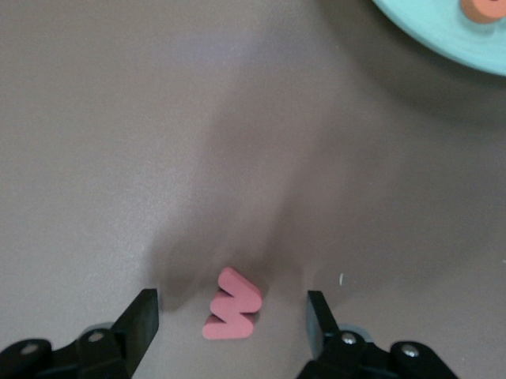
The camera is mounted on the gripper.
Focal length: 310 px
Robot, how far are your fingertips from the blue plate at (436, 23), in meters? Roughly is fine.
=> 0.17 m.
